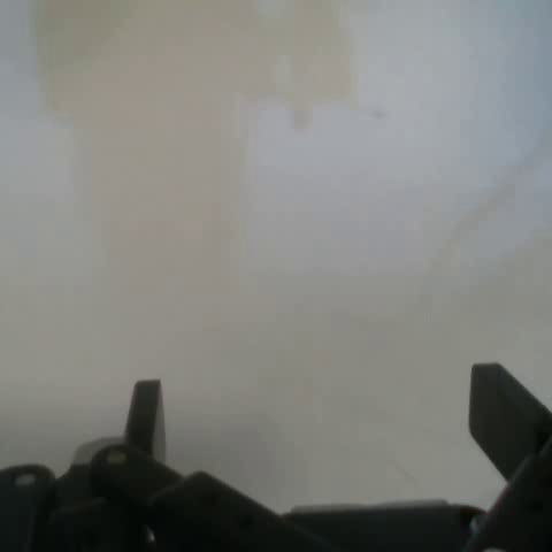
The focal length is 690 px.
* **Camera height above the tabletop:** 14.7 inches.
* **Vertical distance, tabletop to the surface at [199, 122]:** 0.0 inches.
